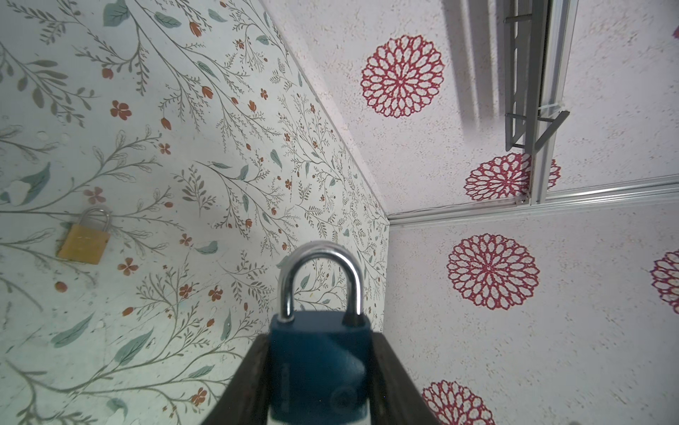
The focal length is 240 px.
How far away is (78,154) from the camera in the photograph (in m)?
0.20

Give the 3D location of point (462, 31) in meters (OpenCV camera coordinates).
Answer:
(0.259, -0.301, 0.427)

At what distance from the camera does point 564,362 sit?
0.50 meters

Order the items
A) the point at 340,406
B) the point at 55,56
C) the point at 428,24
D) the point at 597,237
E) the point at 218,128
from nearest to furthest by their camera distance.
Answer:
the point at 340,406 < the point at 55,56 < the point at 218,128 < the point at 428,24 < the point at 597,237

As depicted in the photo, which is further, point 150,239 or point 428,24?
point 428,24

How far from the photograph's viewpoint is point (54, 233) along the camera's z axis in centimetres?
17.9

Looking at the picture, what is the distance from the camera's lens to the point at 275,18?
1.470 feet

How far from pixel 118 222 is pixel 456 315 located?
2.456ft

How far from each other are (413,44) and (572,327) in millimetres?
657

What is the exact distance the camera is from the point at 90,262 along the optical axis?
0.623 ft

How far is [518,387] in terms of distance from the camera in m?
0.52

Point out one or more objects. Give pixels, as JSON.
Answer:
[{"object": "blue padlock", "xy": [317, 362]}]

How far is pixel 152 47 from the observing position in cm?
25.6

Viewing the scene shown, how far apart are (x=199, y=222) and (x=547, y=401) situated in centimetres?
73.3

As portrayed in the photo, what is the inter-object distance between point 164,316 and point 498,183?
0.80 m

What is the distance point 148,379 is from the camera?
0.708ft

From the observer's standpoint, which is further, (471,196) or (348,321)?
(471,196)

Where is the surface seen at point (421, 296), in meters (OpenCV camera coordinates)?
(0.310, 0.244, 0.720)
